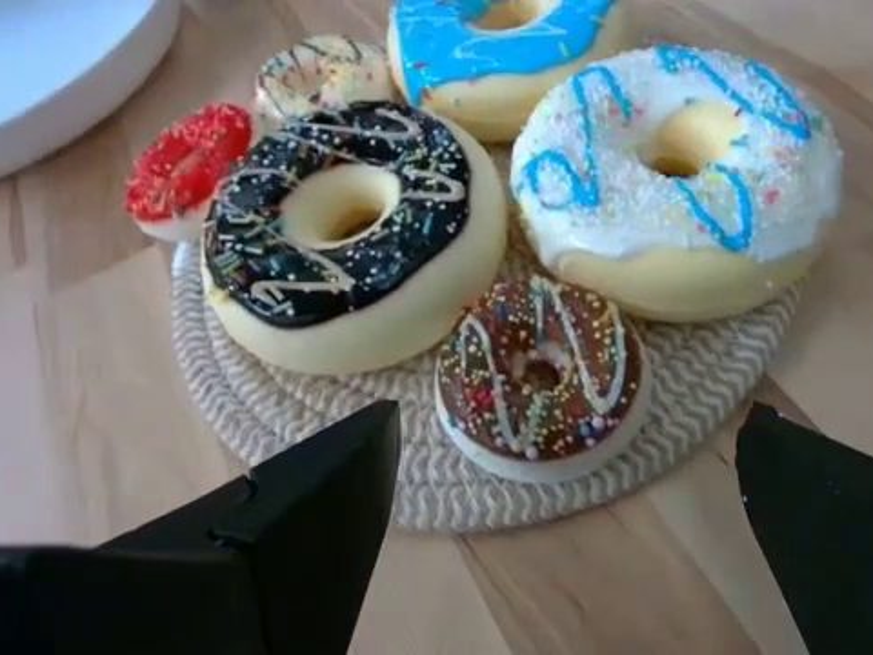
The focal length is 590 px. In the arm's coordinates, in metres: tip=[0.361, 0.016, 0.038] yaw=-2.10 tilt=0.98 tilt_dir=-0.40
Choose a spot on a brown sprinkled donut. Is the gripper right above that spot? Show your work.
Brown sprinkled donut: at (542, 366)
Spot straight below the gripper: (582, 447)
Gap right in the picture ≈ -0.008 m
Gap up in the picture ≈ 0.020 m
Picture right, in the arm's axes = (cos(yaw), sin(yaw)) = (cos(-2.10), sin(-2.10)) = (-0.505, -0.863)
Picture up, in the arm's axes = (-sin(yaw), cos(yaw)) = (0.863, -0.505)
Move = gap right · picture right + gap up · picture up = -0.008 · (-0.505, -0.863) + 0.020 · (0.863, -0.505) = (0.021, -0.003) m
New position = tip + move = (0.361, 0.016) + (0.021, -0.003) = (0.382, 0.013) m
Distance to move = √(0.021² + (-0.003)²) = 0.021 m
Lined up (within 0.02 m)? 0.021 ≥ 0.02, so no
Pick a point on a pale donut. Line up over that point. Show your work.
Pale donut: at (688, 242)
Spot straight below the gripper: (582, 447)
Gap right in the picture ≈ 0.026 m
Gap up in the picture ≈ 0.039 m
Picture right, in the arm's axes = (cos(yaw), sin(yaw)) = (cos(-2.10), sin(-2.10)) = (-0.505, -0.863)
Picture up, in the arm's axes = (-sin(yaw), cos(yaw)) = (0.863, -0.505)
Move = gap right · picture right + gap up · picture up = 0.026 · (-0.505, -0.863) + 0.039 · (0.863, -0.505) = (0.021, -0.042) m
New position = tip + move = (0.361, 0.016) + (0.021, -0.042) = (0.382, -0.026) m
Distance to move = √(0.021² + (-0.042)²) = 0.047 m
Already lined up (within 0.02 m)? 0.047 ≥ 0.02, so no
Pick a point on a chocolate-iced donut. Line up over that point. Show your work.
Chocolate-iced donut: at (397, 239)
Spot straight below the gripper: (582, 447)
Gap right in the picture ≈ -0.039 m
Gap up in the picture ≈ 0.049 m
Picture right, in the arm's axes = (cos(yaw), sin(yaw)) = (cos(-2.10), sin(-2.10)) = (-0.505, -0.863)
Picture up, in the arm's axes = (-sin(yaw), cos(yaw)) = (0.863, -0.505)
Move = gap right · picture right + gap up · picture up = -0.039 · (-0.505, -0.863) + 0.049 · (0.863, -0.505) = (0.062, 0.009) m
New position = tip + move = (0.361, 0.016) + (0.062, 0.009) = (0.423, 0.025) m
Distance to move = √(0.062² + 0.009²) = 0.063 m
Already lined up (within 0.02 m)? 0.063 ≥ 0.02, so no
